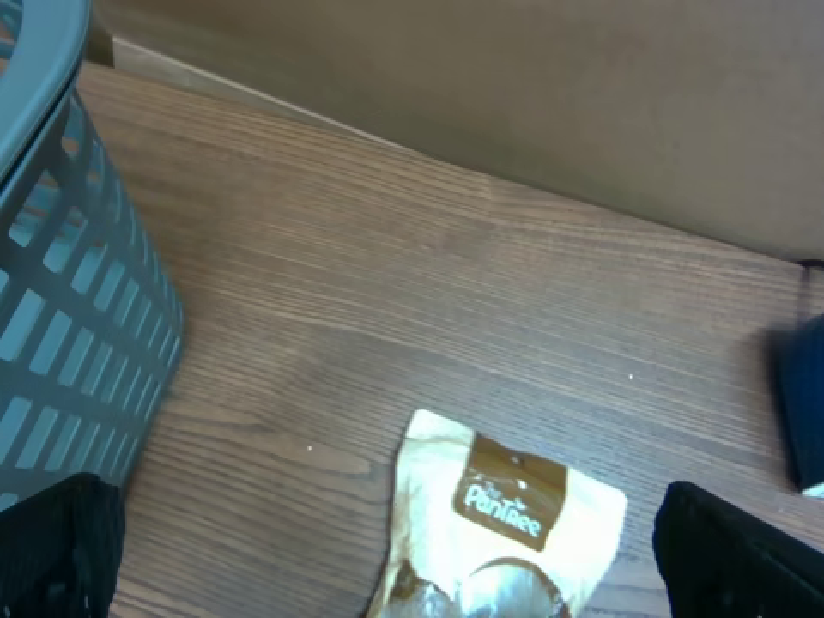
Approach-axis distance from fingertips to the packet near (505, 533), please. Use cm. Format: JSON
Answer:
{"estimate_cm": 18.6}
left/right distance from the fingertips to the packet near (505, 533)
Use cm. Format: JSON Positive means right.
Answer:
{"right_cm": 7.9}
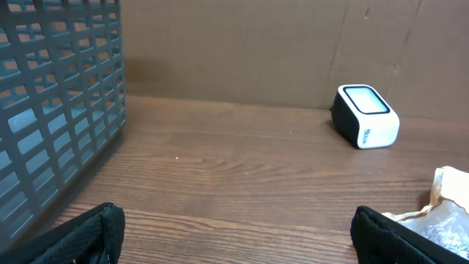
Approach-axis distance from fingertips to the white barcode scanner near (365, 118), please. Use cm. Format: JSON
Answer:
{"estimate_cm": 33.0}
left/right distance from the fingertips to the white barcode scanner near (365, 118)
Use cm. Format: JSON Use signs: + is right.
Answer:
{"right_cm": 23.7}
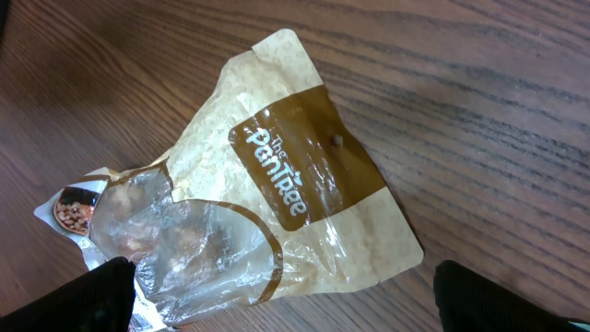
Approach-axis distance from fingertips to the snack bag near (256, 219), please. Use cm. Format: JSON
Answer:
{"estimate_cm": 7.2}
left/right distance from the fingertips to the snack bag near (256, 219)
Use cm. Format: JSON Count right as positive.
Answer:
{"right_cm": -2.1}
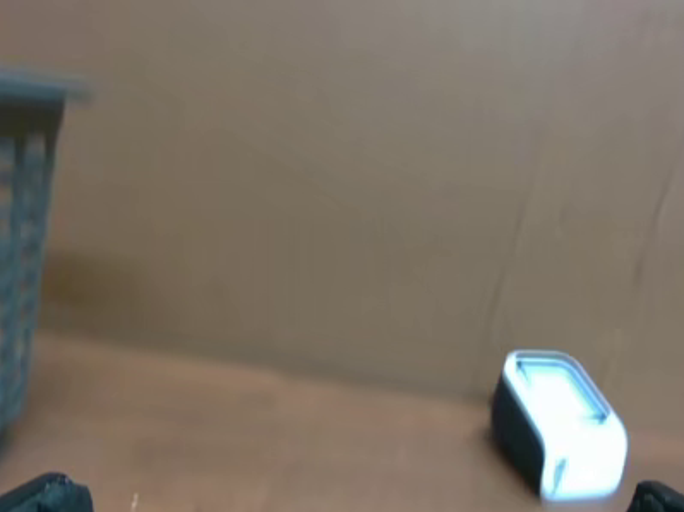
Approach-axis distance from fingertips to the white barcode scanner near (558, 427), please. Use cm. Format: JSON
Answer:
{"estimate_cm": 32.2}
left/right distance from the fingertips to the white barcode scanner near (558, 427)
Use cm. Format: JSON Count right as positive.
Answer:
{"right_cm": 18.1}
